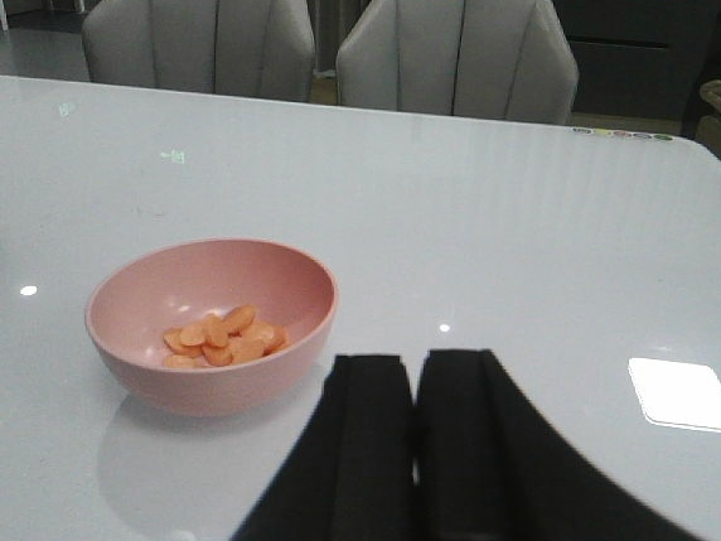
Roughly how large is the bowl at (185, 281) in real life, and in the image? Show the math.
True size ≈ 13.0 cm
Edge pixels: (87, 327), (329, 327)
Size in pixels = 329 − 87 = 242 px
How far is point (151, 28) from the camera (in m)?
1.317
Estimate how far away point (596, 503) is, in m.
0.072
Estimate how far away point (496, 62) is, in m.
1.307
